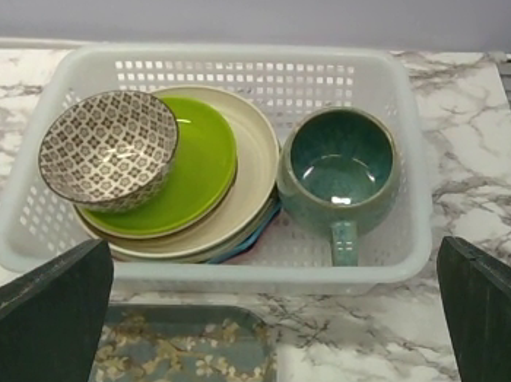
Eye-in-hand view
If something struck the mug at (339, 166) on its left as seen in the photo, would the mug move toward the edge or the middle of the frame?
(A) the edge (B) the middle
A
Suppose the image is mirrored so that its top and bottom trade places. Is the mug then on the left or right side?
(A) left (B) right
B
